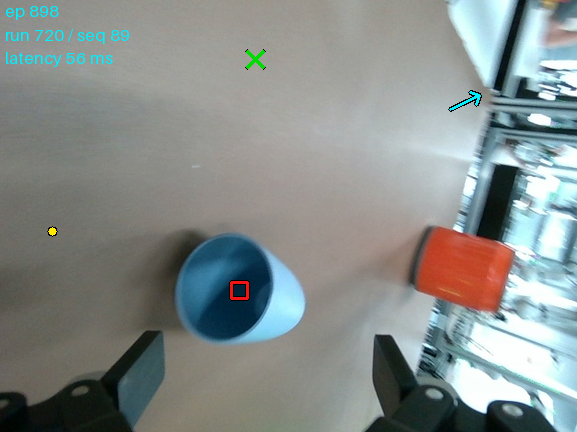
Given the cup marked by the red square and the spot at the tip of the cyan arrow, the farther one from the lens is the spot at the tip of the cyan arrow.
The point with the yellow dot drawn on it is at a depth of 7.4 in.
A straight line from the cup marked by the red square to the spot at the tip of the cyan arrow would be 39.7 in long.
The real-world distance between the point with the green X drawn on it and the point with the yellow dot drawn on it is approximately 7.3 in.
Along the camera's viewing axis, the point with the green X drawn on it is 10.8 in out.
